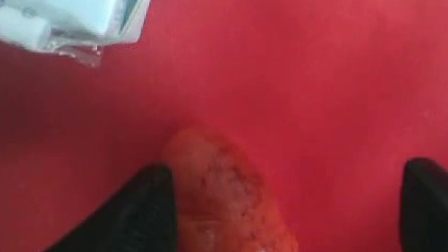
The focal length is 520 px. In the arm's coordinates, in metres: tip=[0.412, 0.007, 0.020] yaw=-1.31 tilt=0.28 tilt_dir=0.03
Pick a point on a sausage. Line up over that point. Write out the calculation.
Sausage: at (240, 246)
Where the gripper would land: (277, 164)
Offset right in the picture: about -0.011 m
Offset up in the picture: about -0.015 m
Picture right, in the arm's axes = (cos(yaw), sin(yaw)) = (cos(-1.31), sin(-1.31)) = (0.258, -0.966)
Picture up, in the arm's axes = (-sin(yaw), cos(yaw)) = (0.966, 0.258)
Move = offset right * picture right + offset up * picture up = -0.011 * (0.258, -0.966) + (-0.015) * (0.966, 0.258) = (-0.017, 0.007) m
Target = tip + move = (0.412, 0.007) + (-0.017, 0.007) = (0.395, 0.014) m
Distance to move = sqrt((-0.017)^2 + 0.007^2) = 0.018 m
Lined up to begin with (within 0.02 m)? 0.018 < 0.02, so yes
